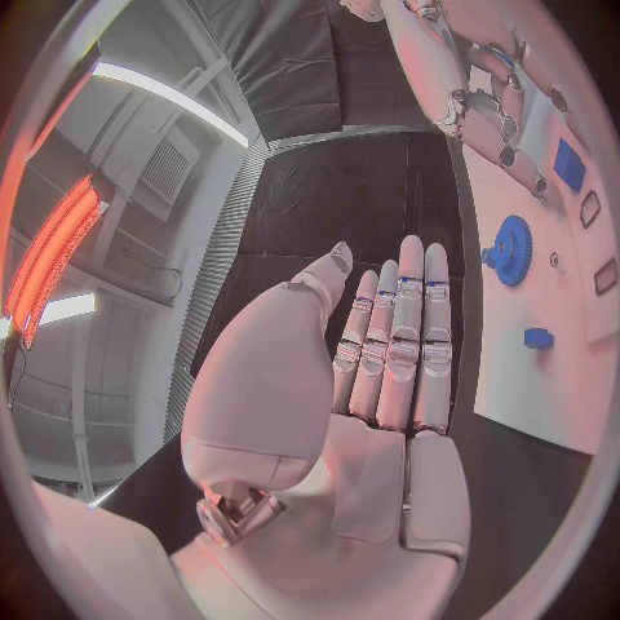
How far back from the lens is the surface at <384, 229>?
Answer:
70.3 centimeters
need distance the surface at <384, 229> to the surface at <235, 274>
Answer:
89.7 centimeters
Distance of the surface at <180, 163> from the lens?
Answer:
135.6 centimeters
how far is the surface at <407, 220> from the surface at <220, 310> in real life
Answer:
112.5 centimeters
